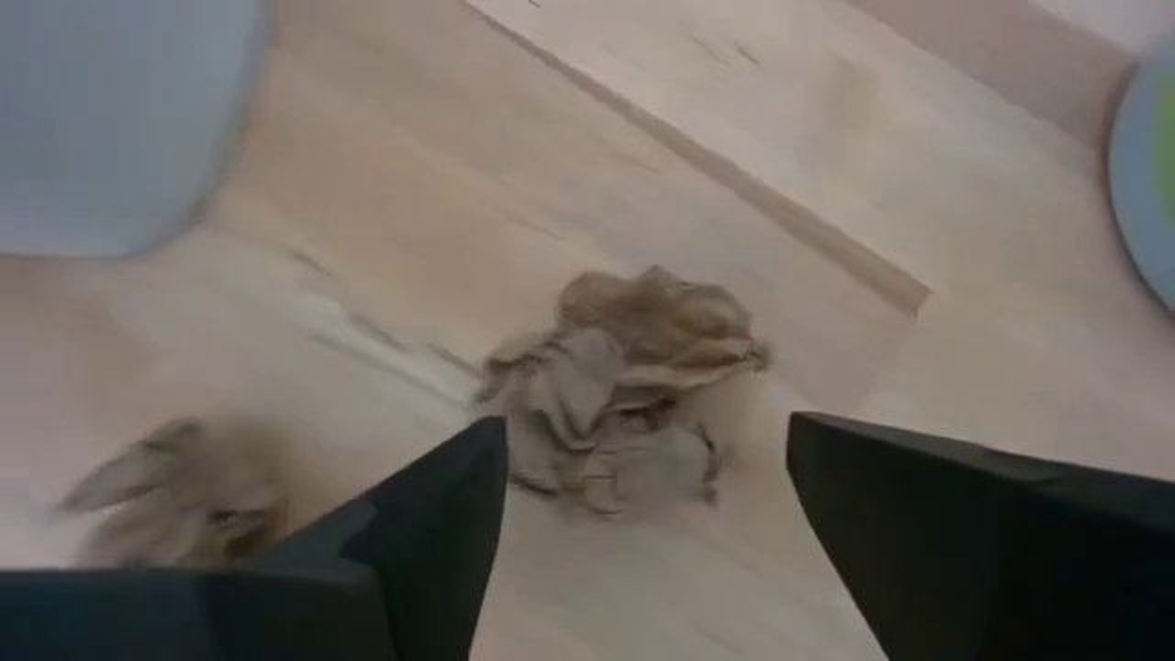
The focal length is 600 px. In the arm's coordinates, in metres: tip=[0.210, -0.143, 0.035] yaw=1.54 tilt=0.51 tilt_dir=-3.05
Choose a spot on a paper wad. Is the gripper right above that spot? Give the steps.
Paper wad: at (615, 382)
Where the gripper would land: (644, 432)
Gap right in the picture ≈ -0.007 m
Gap up in the picture ≈ 0.012 m
Picture right, in the arm's axes = (cos(yaw), sin(yaw)) = (cos(1.54), sin(1.54)) = (0.031, 1.000)
Picture up, in the arm's axes = (-sin(yaw), cos(yaw)) = (-1.000, 0.031)
Move = gap right · picture right + gap up · picture up = -0.007 · (0.031, 1.000) + 0.012 · (-1.000, 0.031) = (-0.012, -0.007) m
New position = tip + move = (0.210, -0.143) + (-0.012, -0.007) = (0.198, -0.150) m
Distance to move = √((-0.012)² + (-0.007)²) = 0.014 m
Lined up (within 0.02 m)? 0.014 < 0.02, so yes
